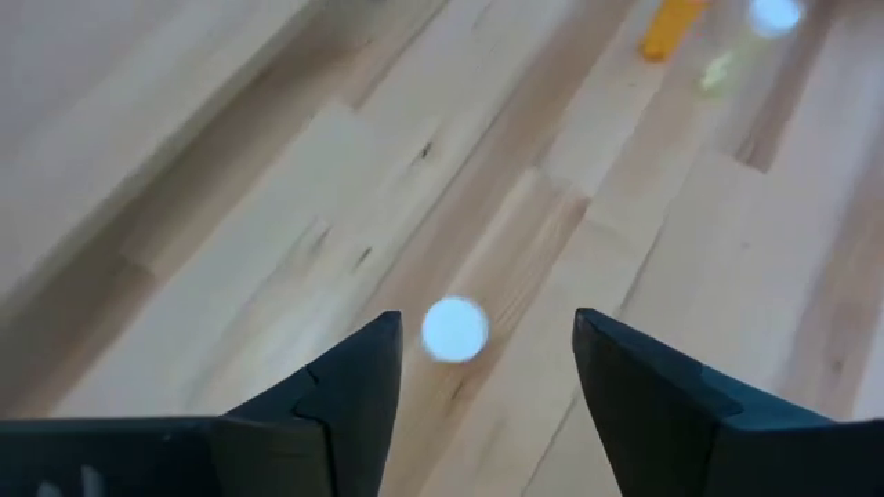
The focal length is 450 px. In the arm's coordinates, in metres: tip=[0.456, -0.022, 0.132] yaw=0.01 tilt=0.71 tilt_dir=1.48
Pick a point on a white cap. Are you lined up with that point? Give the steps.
White cap: pixel (456, 322)
Going straight down, the gripper lands at: (444, 379)
Gap right in the image ≈ 0.000 m
Gap up in the image ≈ 0.017 m
Image right, in the arm's axes = (cos(yaw), sin(yaw)) = (cos(0.01), sin(0.01)) = (1.000, 0.010)
Image up, in the arm's axes = (-sin(yaw), cos(yaw)) = (-0.010, 1.000)
Move = gap right · image right + gap up · image up = 0.000 · (1.000, 0.010) + 0.017 · (-0.010, 1.000) = (0.000, 0.017) m
New position = tip + move = (0.456, -0.022) + (0.000, 0.017) = (0.456, -0.005) m
Distance to move = √(0.000² + 0.017²) = 0.017 m
Lined up (within 0.02 m)? 0.017 < 0.02, so yes
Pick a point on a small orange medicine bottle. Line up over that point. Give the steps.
Small orange medicine bottle: pixel (667, 42)
Going straight down, the gripper lands at: (444, 379)
Gap right in the image ≈ 0.146 m
Gap up in the image ≈ 0.215 m
Image right, in the arm's axes = (cos(yaw), sin(yaw)) = (cos(0.01), sin(0.01)) = (1.000, 0.010)
Image up, in the arm's axes = (-sin(yaw), cos(yaw)) = (-0.010, 1.000)
Move = gap right · image right + gap up · image up = 0.146 · (1.000, 0.010) + 0.215 · (-0.010, 1.000) = (0.144, 0.216) m
New position = tip + move = (0.456, -0.022) + (0.144, 0.216) = (0.600, 0.194) m
Distance to move = √(0.144² + 0.216²) = 0.260 m
Lined up to begin with (within 0.02 m)? 0.260 ≥ 0.02, so no
